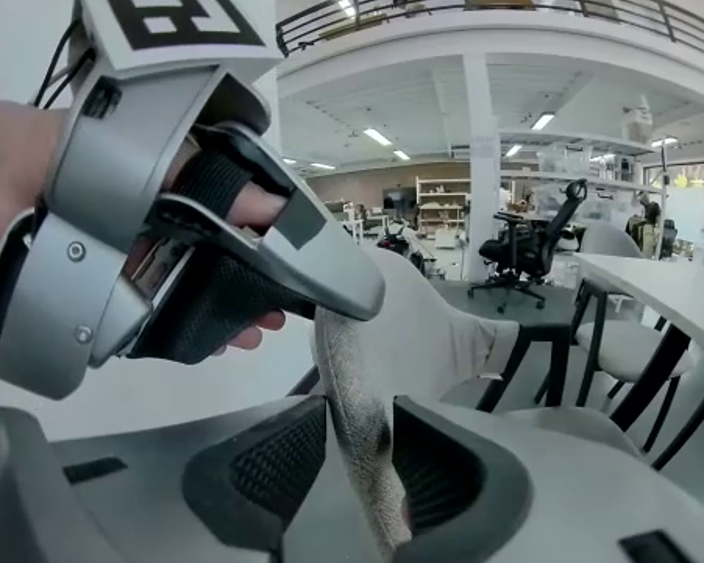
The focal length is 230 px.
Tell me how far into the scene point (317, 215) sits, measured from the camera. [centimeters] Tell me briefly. Roughly 10.5 cm.
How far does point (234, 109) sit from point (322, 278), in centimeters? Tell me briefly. About 8.0 cm, straight-line.
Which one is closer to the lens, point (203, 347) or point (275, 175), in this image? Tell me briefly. Point (275, 175) is nearer.
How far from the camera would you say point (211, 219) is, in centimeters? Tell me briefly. The camera is 7.9 cm from point (211, 219).
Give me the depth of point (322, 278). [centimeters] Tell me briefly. I'd estimate 10.8 cm.
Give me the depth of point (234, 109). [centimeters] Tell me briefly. 7.6 cm or so.
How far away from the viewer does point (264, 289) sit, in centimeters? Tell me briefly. I'd estimate 11.8 cm.
